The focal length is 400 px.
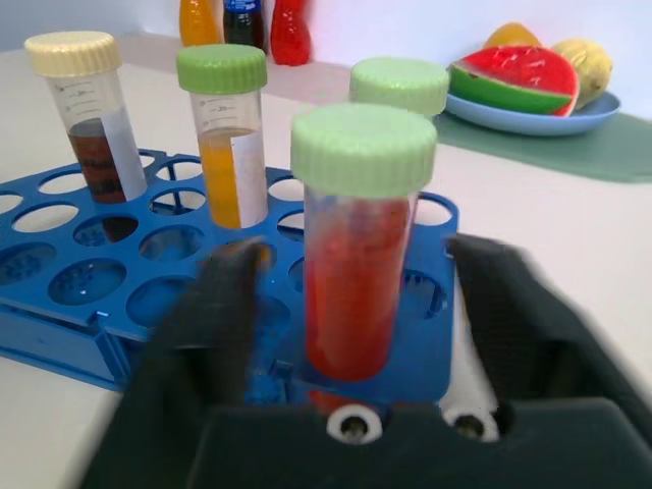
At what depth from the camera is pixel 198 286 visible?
0.085 meters

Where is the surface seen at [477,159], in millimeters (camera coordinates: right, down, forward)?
(147, -78, 376)

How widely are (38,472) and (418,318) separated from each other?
143mm

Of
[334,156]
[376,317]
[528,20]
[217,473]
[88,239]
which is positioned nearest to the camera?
[217,473]

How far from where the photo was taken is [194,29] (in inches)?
26.98

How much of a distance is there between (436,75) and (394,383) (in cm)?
9.8

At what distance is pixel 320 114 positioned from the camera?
0.297 ft

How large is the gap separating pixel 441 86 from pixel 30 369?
0.201 meters

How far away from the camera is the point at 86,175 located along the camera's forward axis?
196mm

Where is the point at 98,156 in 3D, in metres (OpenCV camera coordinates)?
(-0.104, -0.041, 0.187)

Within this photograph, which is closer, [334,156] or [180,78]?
[334,156]

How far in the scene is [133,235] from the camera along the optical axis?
7.03 inches

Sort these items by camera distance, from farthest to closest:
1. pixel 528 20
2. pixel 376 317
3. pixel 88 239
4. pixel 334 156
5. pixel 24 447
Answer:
pixel 528 20 > pixel 88 239 > pixel 24 447 > pixel 376 317 > pixel 334 156

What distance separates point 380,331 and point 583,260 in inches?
8.06

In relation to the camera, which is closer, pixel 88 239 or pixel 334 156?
pixel 334 156

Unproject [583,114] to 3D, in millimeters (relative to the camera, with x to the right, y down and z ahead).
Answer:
(283, -138, 429)

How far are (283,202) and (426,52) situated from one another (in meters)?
0.482

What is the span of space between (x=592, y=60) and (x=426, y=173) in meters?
0.468

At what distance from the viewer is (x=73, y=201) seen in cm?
20.3

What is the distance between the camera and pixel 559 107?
1.270 ft

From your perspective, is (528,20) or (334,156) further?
(528,20)

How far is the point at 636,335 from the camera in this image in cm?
20.2

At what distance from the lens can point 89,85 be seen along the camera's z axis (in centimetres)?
16.8
